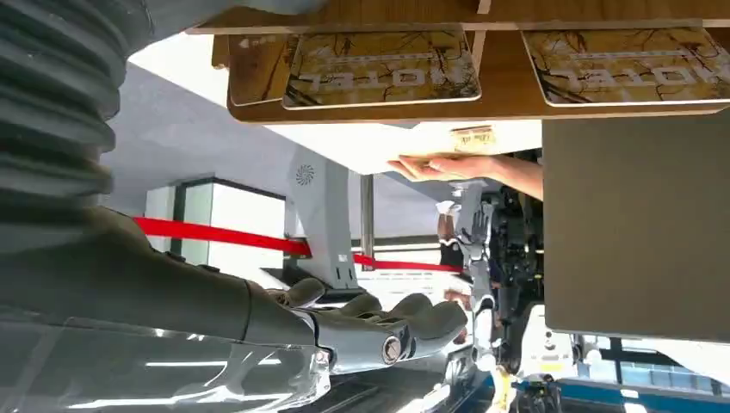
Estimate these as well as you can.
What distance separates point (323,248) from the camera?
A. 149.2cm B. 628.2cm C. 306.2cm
A
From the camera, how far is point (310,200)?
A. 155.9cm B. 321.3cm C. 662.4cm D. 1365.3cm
A
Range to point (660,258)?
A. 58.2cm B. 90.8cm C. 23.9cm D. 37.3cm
C
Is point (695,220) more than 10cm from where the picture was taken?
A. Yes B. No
A
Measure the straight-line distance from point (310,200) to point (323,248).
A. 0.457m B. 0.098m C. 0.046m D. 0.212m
D
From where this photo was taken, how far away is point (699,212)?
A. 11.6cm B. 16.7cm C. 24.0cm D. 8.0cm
C
